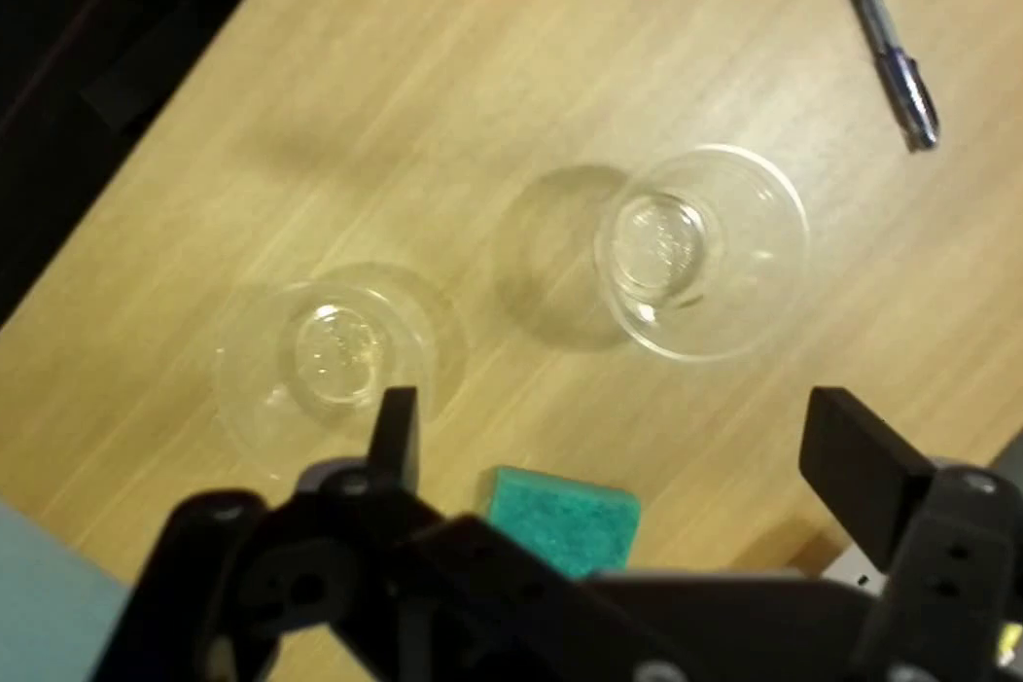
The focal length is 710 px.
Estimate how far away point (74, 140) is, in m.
1.03
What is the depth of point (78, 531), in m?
0.40
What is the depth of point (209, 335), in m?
0.38
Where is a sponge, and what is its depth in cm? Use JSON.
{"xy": [571, 518], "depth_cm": 39.2}
